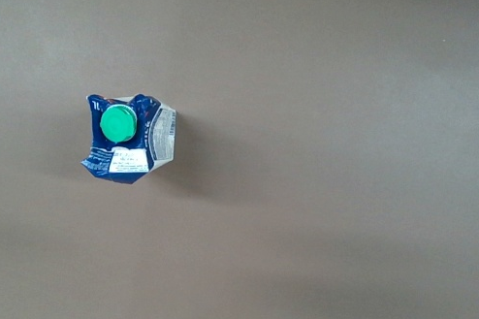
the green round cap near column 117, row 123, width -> 3.3 centimeters.
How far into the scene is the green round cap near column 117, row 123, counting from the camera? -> 33.5 centimeters.
